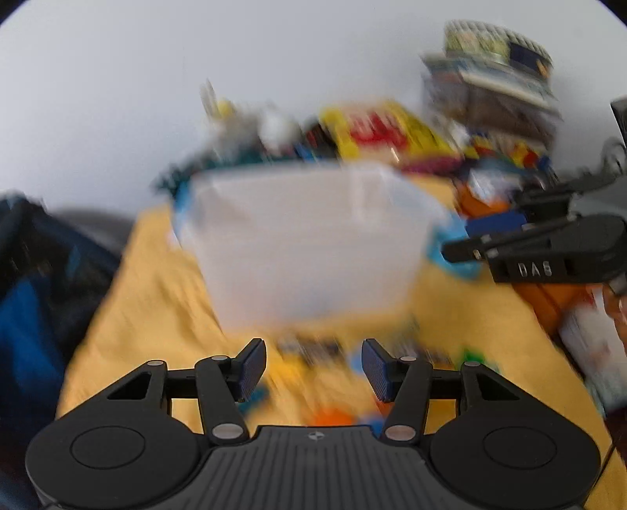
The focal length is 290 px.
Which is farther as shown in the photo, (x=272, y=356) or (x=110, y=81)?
(x=110, y=81)

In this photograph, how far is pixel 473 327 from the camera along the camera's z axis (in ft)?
1.093

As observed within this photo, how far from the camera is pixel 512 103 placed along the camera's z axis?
444 millimetres

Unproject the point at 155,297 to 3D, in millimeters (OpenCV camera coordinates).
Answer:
(-203, 28, 339)

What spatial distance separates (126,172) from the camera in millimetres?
679

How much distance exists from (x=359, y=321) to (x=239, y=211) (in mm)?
218

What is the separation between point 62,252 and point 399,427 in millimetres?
915

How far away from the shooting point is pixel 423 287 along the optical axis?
39.3cm

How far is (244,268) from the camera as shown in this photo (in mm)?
266

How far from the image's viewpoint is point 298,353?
291 millimetres

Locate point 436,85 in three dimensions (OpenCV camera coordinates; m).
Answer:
(0.300, -0.459, 0.551)

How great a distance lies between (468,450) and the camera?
0.048m

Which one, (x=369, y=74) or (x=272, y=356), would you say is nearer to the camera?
(x=272, y=356)

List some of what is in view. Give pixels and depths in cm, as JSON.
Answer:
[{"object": "orange box", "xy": [548, 298], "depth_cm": 32.8}, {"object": "yellow cloth", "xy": [156, 306], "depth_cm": 32.9}, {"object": "translucent white plastic bin", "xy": [309, 243], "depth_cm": 26.3}]

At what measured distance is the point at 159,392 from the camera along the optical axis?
7.3cm

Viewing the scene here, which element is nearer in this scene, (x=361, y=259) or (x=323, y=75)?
(x=361, y=259)

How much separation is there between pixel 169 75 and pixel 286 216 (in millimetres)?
538

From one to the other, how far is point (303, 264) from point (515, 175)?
0.534 meters
